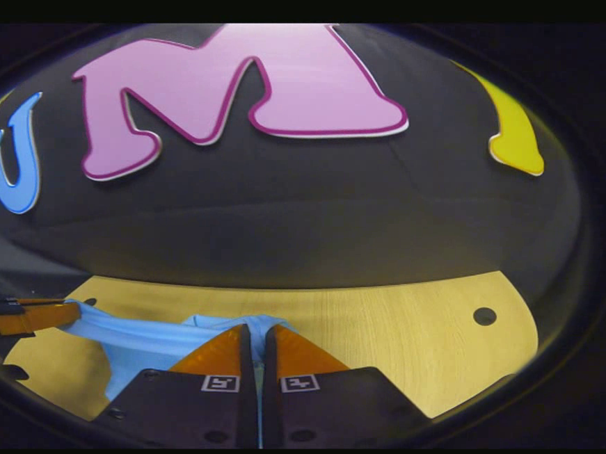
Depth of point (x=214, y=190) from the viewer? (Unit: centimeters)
About 23.8 centimetres.
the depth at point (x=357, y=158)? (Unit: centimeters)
About 22.5 centimetres.
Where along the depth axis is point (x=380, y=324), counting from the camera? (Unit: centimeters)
About 33.6 centimetres.
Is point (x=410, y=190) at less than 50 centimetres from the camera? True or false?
True.
